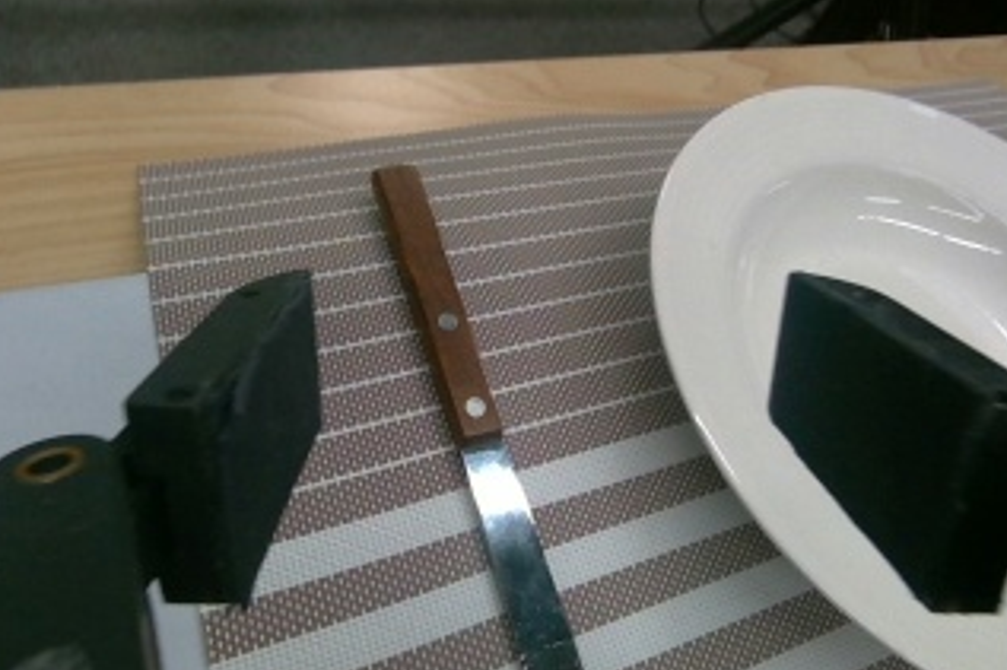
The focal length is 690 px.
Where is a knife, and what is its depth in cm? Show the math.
Pixel: (544, 639)
Edges: (452, 434), (501, 419)
Size in the image = √((501 - 452)² + (434 - 419)²) = 51 px
Real size ≈ 1.4 cm
Distance from the camera = focal length × real size / size in the image = 690 × 1.4 / 51 = 18.9 cm
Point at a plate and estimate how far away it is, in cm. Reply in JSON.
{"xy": [833, 182], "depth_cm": 25.6}
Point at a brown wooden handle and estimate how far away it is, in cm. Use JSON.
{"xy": [398, 188], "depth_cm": 22.7}
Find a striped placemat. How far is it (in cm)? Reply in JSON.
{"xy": [694, 611], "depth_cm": 18.7}
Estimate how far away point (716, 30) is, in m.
1.550
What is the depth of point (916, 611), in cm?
16.9
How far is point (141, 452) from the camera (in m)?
0.067
